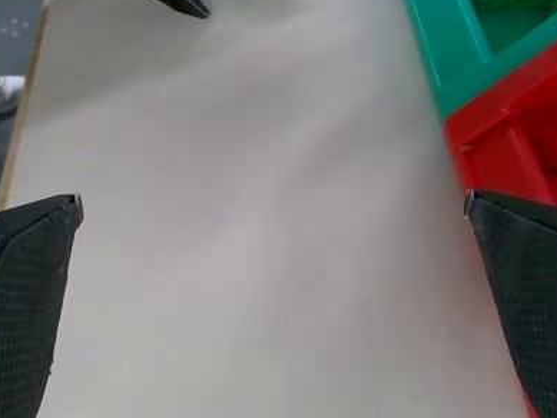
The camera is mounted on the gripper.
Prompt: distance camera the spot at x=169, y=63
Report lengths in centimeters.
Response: It's about 29.4 cm away.

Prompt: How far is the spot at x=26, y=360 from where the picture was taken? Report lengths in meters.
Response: It's roughly 0.075 m from the lens.

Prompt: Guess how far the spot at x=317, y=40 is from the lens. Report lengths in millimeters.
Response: I'd say 301 mm.

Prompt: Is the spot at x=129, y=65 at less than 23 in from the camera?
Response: Yep

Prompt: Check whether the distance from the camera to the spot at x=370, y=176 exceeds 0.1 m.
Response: Yep

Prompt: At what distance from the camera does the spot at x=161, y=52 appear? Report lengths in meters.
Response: Close to 0.299 m.

